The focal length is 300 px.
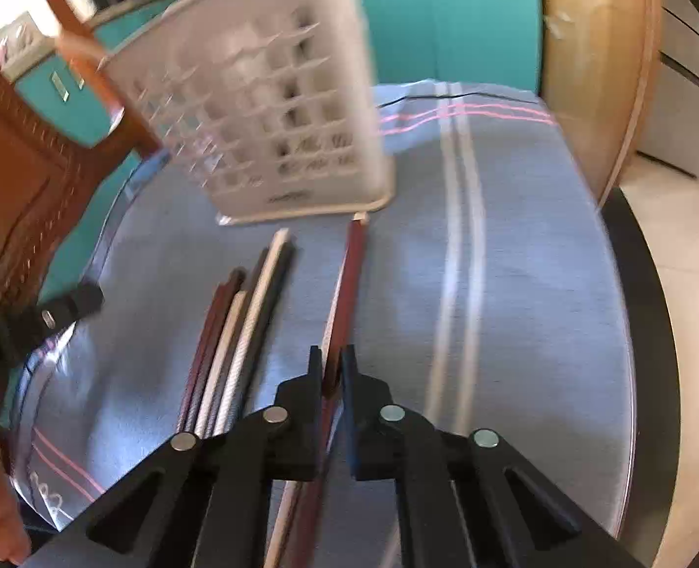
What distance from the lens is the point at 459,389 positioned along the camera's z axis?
0.384 ft

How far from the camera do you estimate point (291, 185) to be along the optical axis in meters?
0.175

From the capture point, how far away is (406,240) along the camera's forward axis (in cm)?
16.3

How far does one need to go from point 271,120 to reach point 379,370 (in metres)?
0.133

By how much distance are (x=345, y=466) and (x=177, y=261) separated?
7.12 inches

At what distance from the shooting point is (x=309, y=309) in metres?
0.156

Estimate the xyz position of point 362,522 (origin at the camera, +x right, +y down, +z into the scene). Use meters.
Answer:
(0.007, 0.097, 0.095)

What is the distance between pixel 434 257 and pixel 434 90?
0.563 feet

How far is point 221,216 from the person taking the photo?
0.212 m

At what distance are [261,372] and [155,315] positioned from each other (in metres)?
0.100

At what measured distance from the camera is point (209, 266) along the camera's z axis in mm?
190

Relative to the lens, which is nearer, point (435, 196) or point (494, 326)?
point (494, 326)

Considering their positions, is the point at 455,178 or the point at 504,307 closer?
the point at 504,307

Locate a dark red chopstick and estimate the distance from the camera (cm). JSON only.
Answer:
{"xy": [351, 274], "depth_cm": 15.2}

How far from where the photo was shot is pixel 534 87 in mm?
852

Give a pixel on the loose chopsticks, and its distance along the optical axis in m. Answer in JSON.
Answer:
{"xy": [235, 338], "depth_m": 0.153}

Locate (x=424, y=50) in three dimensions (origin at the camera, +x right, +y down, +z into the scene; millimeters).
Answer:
(293, -867, 855)

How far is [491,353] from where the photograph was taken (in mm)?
120

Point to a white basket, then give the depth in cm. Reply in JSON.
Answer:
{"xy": [264, 107], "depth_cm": 12.6}

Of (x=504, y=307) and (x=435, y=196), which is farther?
(x=435, y=196)
